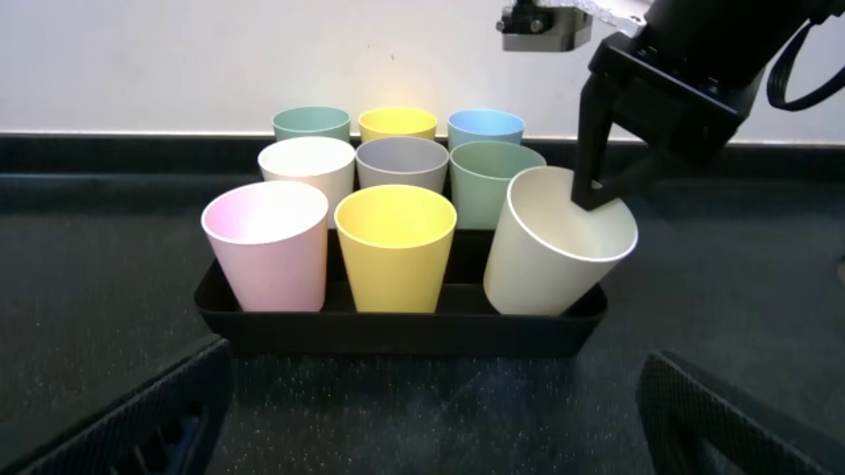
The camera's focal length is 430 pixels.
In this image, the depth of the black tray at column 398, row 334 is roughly 27 cm.
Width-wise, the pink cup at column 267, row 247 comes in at 7 cm.
